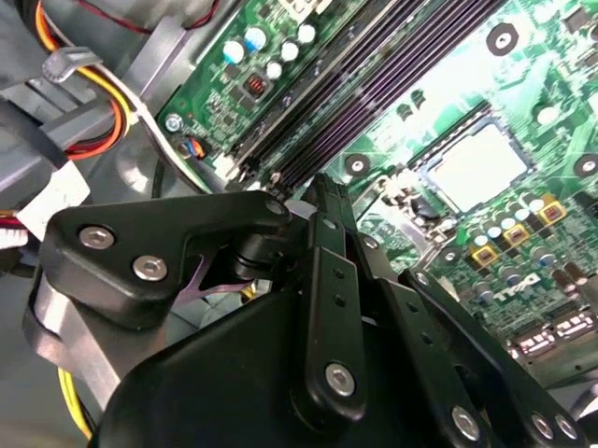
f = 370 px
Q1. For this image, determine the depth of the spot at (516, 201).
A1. 181 mm.

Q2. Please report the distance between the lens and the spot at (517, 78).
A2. 151 mm.

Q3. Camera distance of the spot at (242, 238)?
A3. 107 mm.

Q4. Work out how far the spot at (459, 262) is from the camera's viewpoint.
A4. 203 mm.

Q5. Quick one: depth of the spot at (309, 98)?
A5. 151 mm.

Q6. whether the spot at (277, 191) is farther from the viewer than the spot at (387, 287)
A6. Yes.

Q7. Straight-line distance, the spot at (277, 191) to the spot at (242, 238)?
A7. 68 mm.

